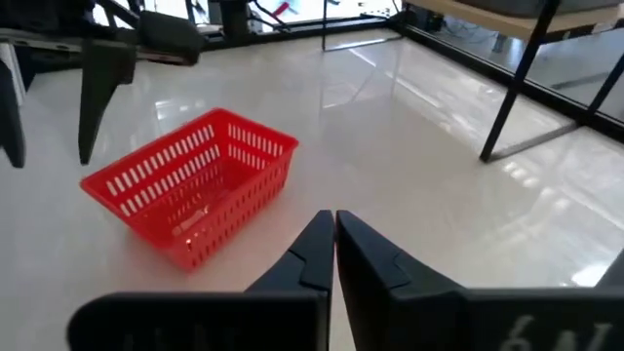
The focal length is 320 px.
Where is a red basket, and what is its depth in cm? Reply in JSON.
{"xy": [189, 186], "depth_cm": 33.0}
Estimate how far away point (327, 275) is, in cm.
6.5
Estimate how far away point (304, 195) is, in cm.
32.0
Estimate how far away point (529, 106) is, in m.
0.48
